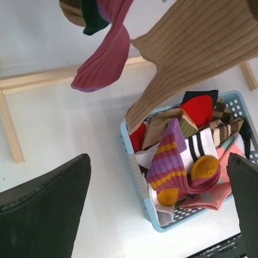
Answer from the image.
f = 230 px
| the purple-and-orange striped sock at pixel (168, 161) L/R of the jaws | right |
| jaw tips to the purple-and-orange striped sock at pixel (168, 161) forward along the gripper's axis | 12.1 cm |
